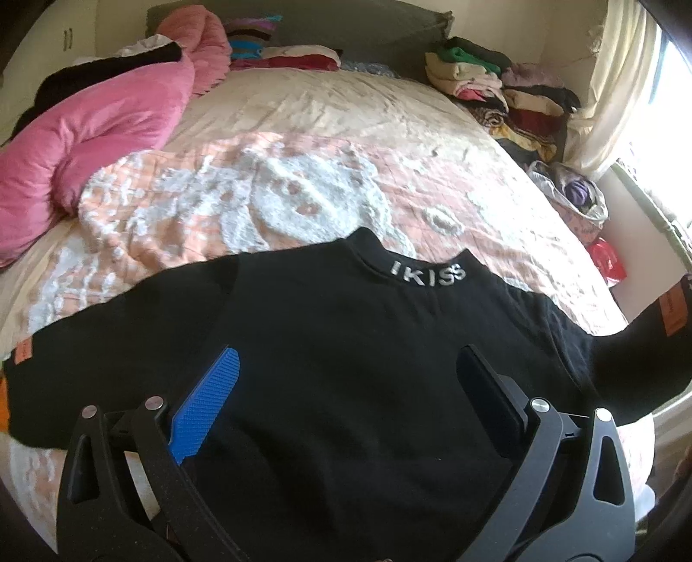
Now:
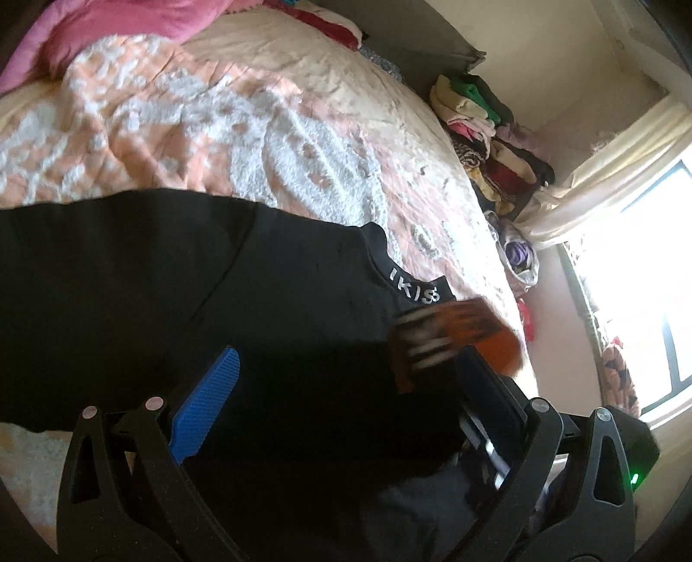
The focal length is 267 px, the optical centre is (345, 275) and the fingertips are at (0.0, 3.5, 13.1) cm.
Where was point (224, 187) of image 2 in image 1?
[219, 250]
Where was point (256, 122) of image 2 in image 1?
[240, 184]
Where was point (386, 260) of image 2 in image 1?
[386, 256]
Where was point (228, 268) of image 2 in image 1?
[219, 311]
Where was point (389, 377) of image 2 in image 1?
[395, 370]
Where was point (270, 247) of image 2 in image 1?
[255, 284]
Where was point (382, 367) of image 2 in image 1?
[387, 361]
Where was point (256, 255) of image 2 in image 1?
[244, 294]
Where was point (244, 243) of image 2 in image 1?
[232, 288]
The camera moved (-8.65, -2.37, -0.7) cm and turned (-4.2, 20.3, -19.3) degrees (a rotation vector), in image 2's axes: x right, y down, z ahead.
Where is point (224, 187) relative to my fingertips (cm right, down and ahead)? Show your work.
Match in image 1: (219, 250)
Lens distortion: noticeable, but triangulation still works here
Without the rotation = (219, 250) rotated by (4.2, -20.3, 19.3) degrees = (97, 149)
Parallax in x = 97 − 224 = -127 px
Pixels from centre = 97 − 345 = -248 px
Depth = (focal length × move right − pixels from centre × move ahead) / parallax = (267 × (-8.65) − (-248) × (-0.7)) / (-127) = (-2309.55 − 173.6) / (-127) = -2483.15 / (-127) = 19.6 cm
Right of the camera ≈ -10.0 cm
Down from the camera ≈ -7.2 cm
Offset = (right, down, depth) − fingertips = (-10.0, -7.2, 19.6) − (0.0, 3.5, 13.1) = (-10.0, -10.7, 6.5) cm
Would closing now pinch that exact spot? no
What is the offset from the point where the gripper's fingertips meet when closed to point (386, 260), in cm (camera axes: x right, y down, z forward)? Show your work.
Match in image 1: (386, 256)
Lens distortion: small
Without the rotation = (386, 256) rotated by (4.2, -20.3, 19.3) degrees = (300, 235)
Parallax in x = 300 − 386 = -86 px
Pixels from centre = 300 − 345 = -45 px
Depth = (focal length × move right − pixels from centre × move ahead) / parallax = (267 × (-8.65) − (-45) × (-0.7)) / (-86) = (-2309.55 − 31.5) / (-86) = -2341.05 / (-86) = 27.2 cm
Right of the camera = (x − centre x) × depth / focal length = (386 − 345) × 27.2 / 267 = 4.2 cm
Down from the camera = (y − centre y) × depth / focal length = (260 − 275) × 27.2 / 267 = -1.5 cm
Offset = (right, down, depth) − fingertips = (4.2, -1.5, 27.2) − (0.0, 3.5, 13.1) = (4.2, -5.0, 14.1) cm
Would closing now pinch that exact spot? no
